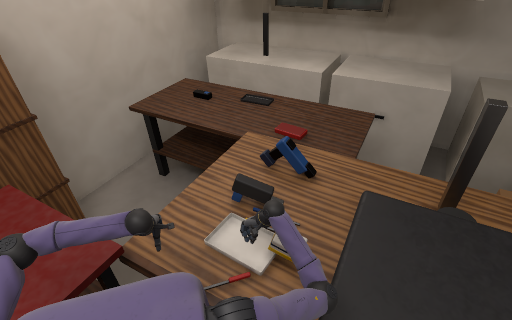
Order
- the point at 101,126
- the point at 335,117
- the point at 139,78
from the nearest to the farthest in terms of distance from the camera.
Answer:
the point at 335,117
the point at 101,126
the point at 139,78

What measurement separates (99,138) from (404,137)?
295.5cm

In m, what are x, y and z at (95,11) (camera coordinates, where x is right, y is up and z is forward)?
(-1.378, 1.275, 2.512)

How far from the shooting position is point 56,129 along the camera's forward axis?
2481mm

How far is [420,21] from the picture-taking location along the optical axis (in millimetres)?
2881

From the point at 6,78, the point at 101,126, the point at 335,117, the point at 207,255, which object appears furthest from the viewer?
the point at 101,126

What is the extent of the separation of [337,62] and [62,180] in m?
2.91

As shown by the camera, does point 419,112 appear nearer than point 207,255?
No

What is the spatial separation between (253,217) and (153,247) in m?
0.54

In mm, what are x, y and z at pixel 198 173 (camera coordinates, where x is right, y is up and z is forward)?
(-619, -145, 3151)

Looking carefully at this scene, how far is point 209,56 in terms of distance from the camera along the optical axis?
339.8cm

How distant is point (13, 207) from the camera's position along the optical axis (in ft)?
4.58

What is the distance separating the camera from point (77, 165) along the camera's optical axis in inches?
107.65

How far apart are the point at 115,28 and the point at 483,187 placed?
3.70 meters

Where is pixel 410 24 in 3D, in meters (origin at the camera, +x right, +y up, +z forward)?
(1.549, 1.359, 2.933)

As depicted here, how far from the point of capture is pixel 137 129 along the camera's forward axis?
3.25 metres

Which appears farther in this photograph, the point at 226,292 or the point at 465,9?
the point at 465,9

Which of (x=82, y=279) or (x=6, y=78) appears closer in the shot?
(x=82, y=279)

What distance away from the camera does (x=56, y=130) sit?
2.48 m

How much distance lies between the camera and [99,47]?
8.614 ft

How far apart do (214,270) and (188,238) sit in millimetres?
216

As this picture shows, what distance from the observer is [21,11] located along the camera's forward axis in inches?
81.12

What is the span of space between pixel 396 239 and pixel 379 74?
2.12m
